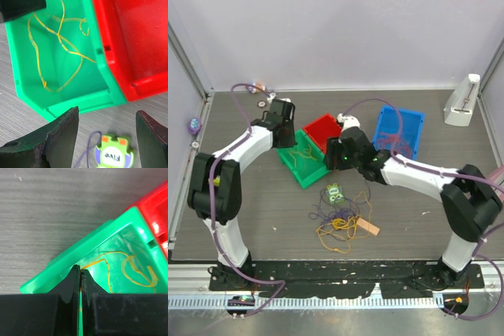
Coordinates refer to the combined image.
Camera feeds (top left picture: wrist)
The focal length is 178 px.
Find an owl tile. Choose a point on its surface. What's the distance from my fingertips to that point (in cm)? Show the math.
Where the fingertips would meet: at (106, 113), depth ≈ 14.9 cm
Owl tile: at (112, 160), depth ≈ 23.6 cm
Forward = object depth - fingertip depth = 23.6 - 14.9 = 8.7 cm
Right of the fingertips ≈ 0.6 cm
Down from the fingertips ≈ 7.3 cm
Distance = √(forward² + right² + down²) = √(8.7² + 0.6² + 7.3²) = 11.4 cm
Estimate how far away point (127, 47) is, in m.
0.252
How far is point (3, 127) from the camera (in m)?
0.326
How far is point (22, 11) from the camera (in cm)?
19.7
